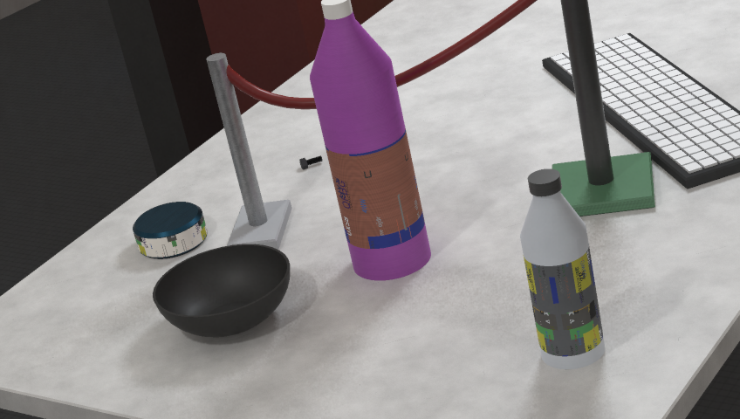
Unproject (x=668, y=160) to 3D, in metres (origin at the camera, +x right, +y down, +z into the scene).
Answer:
(0.340, -0.056, 1.924)

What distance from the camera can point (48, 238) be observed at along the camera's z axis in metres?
3.90

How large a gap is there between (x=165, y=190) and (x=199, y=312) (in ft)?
1.15

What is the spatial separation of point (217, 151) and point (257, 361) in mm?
554

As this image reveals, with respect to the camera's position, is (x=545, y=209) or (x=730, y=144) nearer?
(x=545, y=209)

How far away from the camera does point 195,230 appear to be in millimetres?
1982

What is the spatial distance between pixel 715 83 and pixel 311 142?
1.705 ft

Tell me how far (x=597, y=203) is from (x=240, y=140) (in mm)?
411

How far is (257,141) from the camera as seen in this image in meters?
2.23

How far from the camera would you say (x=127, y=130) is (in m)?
4.39

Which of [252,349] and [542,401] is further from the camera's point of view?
[252,349]

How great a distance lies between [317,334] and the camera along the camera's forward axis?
176.1 centimetres

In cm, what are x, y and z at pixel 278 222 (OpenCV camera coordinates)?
(-10.7, 1.5, 197.7)

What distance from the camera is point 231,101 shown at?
190.9 centimetres

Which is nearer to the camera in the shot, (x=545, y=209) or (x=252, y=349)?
(x=545, y=209)

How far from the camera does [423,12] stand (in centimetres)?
253.9

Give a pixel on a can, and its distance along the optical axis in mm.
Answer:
(170,230), 1969 mm

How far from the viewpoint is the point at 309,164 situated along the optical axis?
2.13 m
